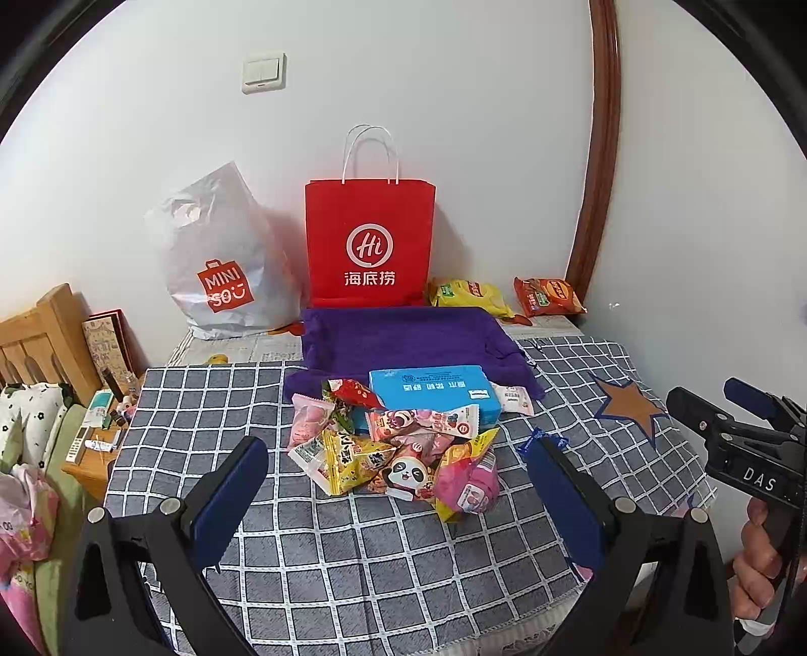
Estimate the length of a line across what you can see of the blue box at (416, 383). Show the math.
Physical size ≈ 16.6 cm
Edges: (369, 374), (497, 400)
Size in pixels = sqrt((497 - 369)^2 + (400 - 374)^2) = 131 px
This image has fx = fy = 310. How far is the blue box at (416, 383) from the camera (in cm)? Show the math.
Depth = focal length * physical size / size in pixels = 310 * 16.6 / 131 = 39.3 cm
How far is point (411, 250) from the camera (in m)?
0.56
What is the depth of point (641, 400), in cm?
44.4
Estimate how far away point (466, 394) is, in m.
0.37
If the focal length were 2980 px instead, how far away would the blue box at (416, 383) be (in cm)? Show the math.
Depth = focal length * physical size / size in pixels = 2980 * 16.6 / 131 = 377.6 cm
